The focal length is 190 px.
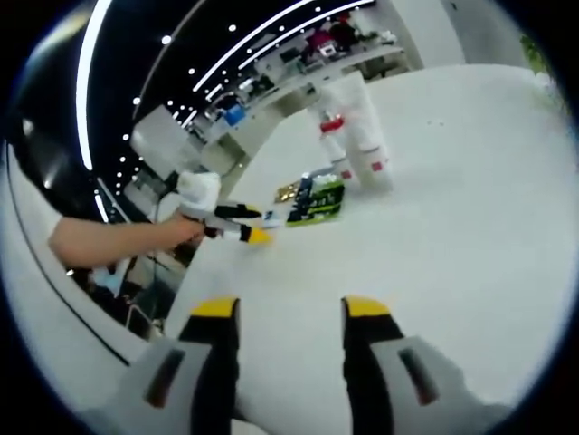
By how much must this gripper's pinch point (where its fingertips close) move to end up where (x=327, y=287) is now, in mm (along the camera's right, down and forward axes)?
(39, 42, 110)

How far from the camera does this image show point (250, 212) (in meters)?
0.408

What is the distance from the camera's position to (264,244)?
37.5cm

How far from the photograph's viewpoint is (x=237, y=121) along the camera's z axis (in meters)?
2.688

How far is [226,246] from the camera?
0.458 meters

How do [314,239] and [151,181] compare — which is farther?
[151,181]

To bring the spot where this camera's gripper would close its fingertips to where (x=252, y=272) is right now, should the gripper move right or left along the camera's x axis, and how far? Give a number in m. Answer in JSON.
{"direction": "left", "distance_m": 0.082}

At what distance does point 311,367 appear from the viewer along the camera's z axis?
0.564 ft

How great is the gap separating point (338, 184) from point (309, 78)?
2517 mm

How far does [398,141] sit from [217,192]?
0.373 m

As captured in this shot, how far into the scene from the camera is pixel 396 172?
29.0cm

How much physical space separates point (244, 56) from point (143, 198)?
4.642 m

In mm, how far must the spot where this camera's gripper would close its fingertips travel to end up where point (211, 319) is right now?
70

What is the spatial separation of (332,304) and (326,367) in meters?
0.083

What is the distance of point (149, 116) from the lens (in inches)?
123.75

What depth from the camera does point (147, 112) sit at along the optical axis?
3.133 metres

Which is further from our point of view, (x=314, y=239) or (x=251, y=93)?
(x=251, y=93)

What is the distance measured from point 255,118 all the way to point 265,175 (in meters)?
2.298

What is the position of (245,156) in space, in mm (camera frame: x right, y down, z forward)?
(-913, -1199, 3683)

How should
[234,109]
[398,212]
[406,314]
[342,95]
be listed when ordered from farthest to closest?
[234,109] → [398,212] → [342,95] → [406,314]

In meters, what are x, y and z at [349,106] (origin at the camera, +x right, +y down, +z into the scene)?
(0.084, -0.153, 0.228)

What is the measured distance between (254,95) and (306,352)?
5545 millimetres

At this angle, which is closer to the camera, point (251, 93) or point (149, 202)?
point (149, 202)

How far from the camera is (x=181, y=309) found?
1.302ft

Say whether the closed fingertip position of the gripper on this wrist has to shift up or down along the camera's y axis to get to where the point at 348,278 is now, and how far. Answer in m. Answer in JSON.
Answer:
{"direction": "down", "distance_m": 0.027}

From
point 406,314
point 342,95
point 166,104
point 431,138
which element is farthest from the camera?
point 166,104

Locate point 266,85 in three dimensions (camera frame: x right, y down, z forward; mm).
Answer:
(-661, -3586, 4352)
